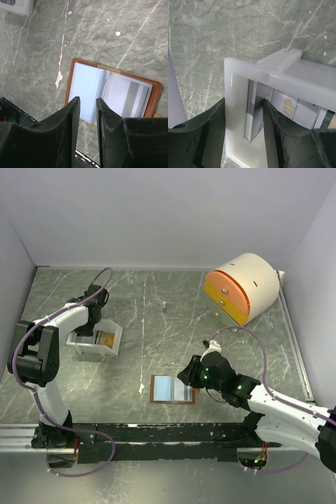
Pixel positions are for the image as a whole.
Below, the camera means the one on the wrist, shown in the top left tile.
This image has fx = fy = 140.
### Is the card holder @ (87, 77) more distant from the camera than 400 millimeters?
No.

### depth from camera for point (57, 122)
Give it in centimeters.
~8.2 centimeters.

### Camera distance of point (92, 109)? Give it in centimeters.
~22.8 centimeters.

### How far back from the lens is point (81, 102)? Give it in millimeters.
~239 millimeters.

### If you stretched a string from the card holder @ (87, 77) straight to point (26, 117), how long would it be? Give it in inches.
~9.8 inches.

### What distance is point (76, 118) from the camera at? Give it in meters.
~0.133 meters.

